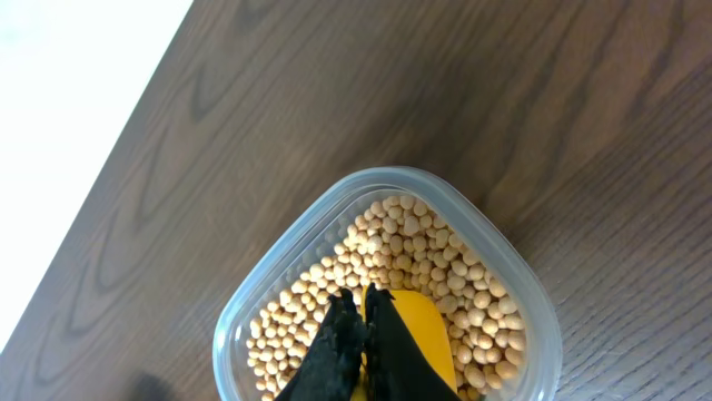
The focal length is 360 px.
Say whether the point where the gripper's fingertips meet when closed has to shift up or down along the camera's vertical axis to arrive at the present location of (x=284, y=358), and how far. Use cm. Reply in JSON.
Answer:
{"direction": "down", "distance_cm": 5.0}

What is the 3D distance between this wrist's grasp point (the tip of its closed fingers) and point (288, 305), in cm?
10.5

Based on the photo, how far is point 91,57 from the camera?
330mm

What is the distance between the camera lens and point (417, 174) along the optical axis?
0.142 meters

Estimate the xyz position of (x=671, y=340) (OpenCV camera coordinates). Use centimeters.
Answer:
(13.7, 6.1, 15.4)

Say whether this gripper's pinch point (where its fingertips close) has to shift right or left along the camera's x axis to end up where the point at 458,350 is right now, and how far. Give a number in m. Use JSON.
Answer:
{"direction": "right", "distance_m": 0.045}

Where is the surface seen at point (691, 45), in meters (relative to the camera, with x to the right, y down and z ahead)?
(0.149, -0.067, 0.158)

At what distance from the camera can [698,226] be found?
0.152 metres

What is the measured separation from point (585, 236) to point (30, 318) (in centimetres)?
66.2

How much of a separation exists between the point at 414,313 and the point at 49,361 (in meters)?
0.542

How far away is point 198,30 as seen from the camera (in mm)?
344

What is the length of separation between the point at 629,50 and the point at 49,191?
53.1 cm

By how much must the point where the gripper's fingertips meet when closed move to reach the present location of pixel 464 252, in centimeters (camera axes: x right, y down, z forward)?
(4.6, -1.3, 5.2)

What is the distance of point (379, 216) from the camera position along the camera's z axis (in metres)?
0.171

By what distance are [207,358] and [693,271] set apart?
1.067 ft

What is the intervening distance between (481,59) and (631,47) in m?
0.069

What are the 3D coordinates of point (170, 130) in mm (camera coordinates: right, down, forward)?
(-179, -67, 355)

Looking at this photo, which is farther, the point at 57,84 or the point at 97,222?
the point at 97,222

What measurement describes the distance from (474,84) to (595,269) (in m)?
0.114

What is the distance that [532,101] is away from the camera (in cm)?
18.9

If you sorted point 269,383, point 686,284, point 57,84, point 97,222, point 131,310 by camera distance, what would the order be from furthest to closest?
point 97,222, point 131,310, point 57,84, point 269,383, point 686,284

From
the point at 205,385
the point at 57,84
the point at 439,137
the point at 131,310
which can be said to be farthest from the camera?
the point at 131,310

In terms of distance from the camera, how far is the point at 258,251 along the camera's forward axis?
0.282 meters

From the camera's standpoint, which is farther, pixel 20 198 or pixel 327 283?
pixel 20 198

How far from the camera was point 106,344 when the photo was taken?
1.275 ft

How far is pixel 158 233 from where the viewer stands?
1.158 feet
